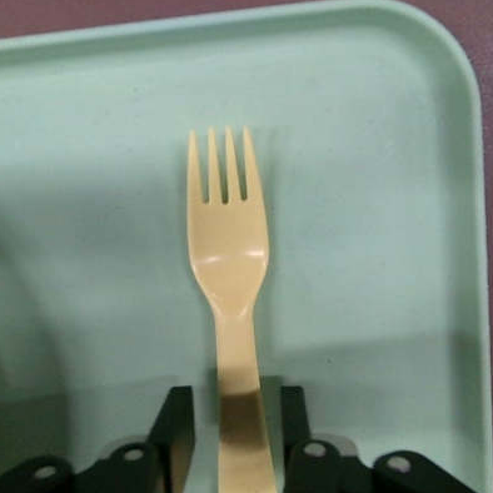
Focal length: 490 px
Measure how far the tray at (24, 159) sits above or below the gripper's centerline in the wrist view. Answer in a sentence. It's 8.5 cm up.
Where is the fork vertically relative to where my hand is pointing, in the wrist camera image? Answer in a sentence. Offset is 6.3 cm up.
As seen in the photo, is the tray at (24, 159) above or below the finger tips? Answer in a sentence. The tray at (24, 159) appears above the finger tips in the photo.
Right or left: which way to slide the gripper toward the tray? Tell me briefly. From what I can see, left.
